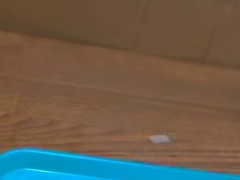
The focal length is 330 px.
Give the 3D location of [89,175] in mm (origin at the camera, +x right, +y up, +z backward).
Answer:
(-32, -86, -331)

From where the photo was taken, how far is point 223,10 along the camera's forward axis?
2.066ft

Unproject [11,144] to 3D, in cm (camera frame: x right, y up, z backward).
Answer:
(-11.8, -6.0, -34.1)

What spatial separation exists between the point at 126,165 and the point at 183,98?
0.735 feet

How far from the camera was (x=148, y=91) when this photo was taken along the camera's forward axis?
52.6 centimetres

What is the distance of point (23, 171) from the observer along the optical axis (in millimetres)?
310

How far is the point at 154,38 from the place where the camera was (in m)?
0.64

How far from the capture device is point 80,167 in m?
0.33

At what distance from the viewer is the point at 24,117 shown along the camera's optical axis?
0.39 meters

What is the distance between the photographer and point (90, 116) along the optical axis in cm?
42.6

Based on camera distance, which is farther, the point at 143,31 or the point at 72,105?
the point at 143,31

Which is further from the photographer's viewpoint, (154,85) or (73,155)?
(154,85)

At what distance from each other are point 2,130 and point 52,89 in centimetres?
11.9

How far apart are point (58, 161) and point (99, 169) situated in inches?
1.68

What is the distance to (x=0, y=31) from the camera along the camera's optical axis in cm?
58.1

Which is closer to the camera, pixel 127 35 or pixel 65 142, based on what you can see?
pixel 65 142

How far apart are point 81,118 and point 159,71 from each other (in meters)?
0.23

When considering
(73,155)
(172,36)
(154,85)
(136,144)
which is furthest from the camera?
(172,36)

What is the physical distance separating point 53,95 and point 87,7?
0.22 m

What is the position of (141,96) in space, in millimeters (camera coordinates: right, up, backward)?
(30, -10, -508)

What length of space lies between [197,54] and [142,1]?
0.16 metres

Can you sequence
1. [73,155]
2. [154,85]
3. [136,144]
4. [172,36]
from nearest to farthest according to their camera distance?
[73,155], [136,144], [154,85], [172,36]

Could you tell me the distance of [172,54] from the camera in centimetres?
66.8
